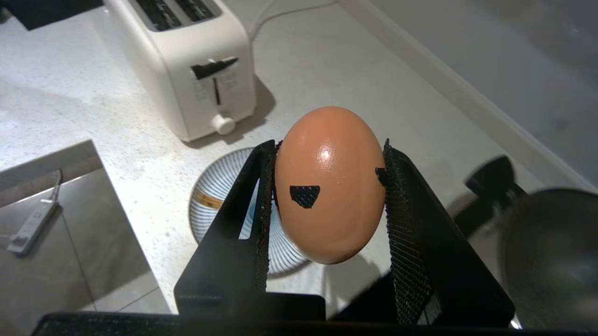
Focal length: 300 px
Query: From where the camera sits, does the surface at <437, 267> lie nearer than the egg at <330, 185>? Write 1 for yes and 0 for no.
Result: 1
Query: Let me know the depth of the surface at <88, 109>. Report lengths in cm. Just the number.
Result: 46.4
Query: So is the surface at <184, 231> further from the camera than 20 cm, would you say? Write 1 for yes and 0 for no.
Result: 1
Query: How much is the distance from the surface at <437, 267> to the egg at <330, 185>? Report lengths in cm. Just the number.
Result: 3.7
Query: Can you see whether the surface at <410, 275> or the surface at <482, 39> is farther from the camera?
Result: surface at <482, 39>
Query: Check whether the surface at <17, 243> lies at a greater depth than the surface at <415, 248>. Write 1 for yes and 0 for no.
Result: 1
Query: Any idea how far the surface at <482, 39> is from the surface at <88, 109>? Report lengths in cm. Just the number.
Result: 65.3
